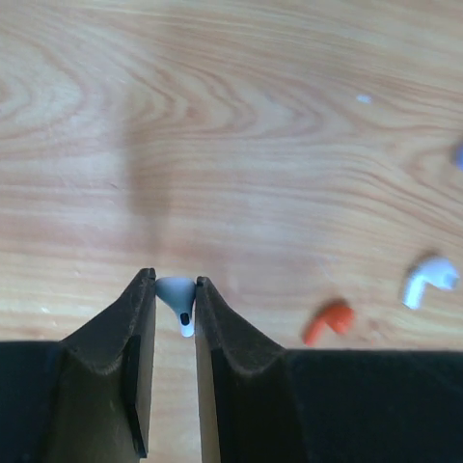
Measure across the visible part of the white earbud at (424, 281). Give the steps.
True size ≈ 2.7 cm
Edges: (404, 293), (453, 267)
Size in the image = sqrt((453 - 404)^2 + (293 - 267)^2) = 55 px
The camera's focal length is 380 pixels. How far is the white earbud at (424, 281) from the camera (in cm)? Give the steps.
Depth = focal length * true size / size in the image = 380 * 2.7 / 55 = 18.7 cm
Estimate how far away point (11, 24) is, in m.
0.14
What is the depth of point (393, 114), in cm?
16.4
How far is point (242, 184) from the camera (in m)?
0.17
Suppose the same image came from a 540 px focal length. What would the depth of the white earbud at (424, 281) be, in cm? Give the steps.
Depth = focal length * true size / size in the image = 540 * 2.7 / 55 = 26.5 cm
